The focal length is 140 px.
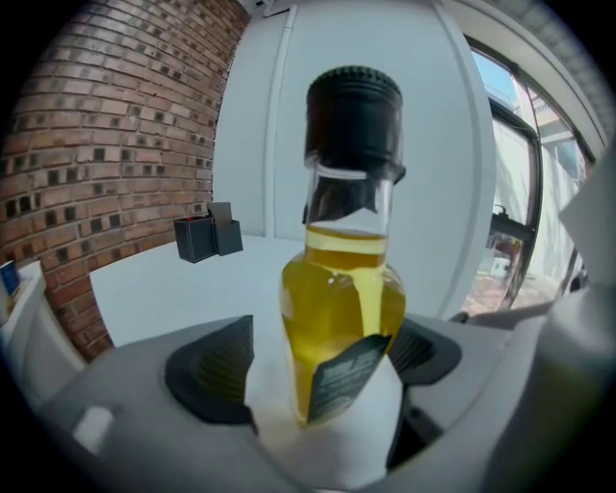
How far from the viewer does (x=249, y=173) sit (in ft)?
1.960

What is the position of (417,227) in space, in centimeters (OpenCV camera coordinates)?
(39.4, -6.3, 48.0)

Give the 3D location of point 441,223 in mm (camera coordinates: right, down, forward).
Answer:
(492, -78, 448)

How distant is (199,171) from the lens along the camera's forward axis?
0.577 meters

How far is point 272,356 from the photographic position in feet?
0.474

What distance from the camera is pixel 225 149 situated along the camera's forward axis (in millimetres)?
595

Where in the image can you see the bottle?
(342, 317)

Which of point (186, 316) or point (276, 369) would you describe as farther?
point (186, 316)

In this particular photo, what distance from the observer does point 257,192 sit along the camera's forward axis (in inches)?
24.04

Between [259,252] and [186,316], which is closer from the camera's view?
[186,316]

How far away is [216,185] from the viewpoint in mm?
662

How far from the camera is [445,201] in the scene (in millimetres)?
423

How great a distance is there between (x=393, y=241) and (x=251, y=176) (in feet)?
2.185

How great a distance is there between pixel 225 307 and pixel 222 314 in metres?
0.016

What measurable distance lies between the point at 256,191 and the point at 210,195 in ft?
1.043

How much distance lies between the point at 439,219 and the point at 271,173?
2.287 ft

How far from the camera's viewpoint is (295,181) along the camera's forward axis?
0.561 metres

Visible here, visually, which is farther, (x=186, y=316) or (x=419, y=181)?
(x=419, y=181)
